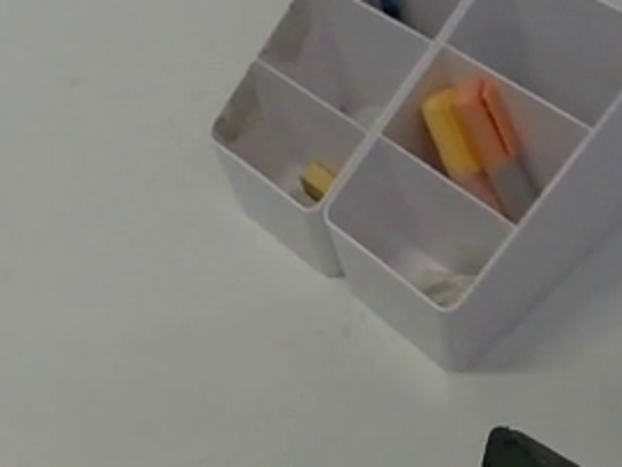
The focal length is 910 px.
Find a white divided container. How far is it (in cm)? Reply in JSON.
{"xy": [341, 79], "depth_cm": 56.9}
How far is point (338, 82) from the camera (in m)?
0.572
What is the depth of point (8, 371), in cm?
56.5
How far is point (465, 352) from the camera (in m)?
0.480
